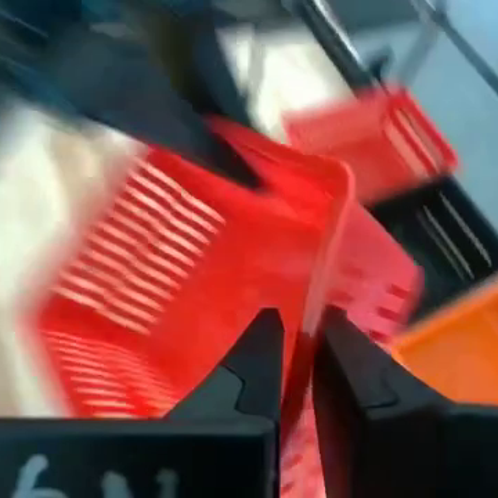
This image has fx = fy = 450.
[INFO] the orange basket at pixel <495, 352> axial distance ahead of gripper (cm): 24.2
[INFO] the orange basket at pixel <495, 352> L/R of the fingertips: right
